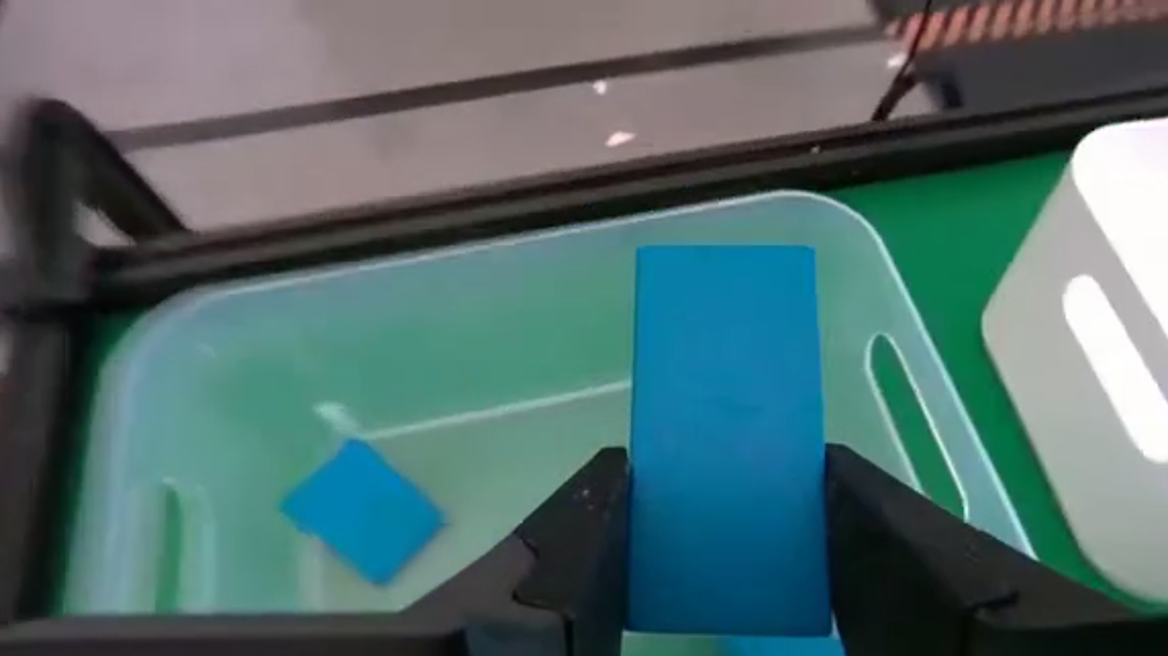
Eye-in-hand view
Q1. Give me the longest visible dimension of the blue bar near (727,409). Answer in a sentence.
A1. A ruler laid along the blue bar near (727,409) would read about 2.2 in.

Q2. Could you tell me whether the small blue block near (362,507) would fit into a gap 0.8 in wide? Reply YES or NO.
A2. NO.

Q3. width check, the blue bar near (727,409) vs 0.6 in: is it wider
Reply YES or NO.
A3. YES.

Q4. Is the blue bar near (727,409) nearer to the camera than the small blue block near (362,507), or the other way round? Answer in a sentence.
A4. Of the two, the small blue block near (362,507) and the blue bar near (727,409), the one nearest the camera is the blue bar.

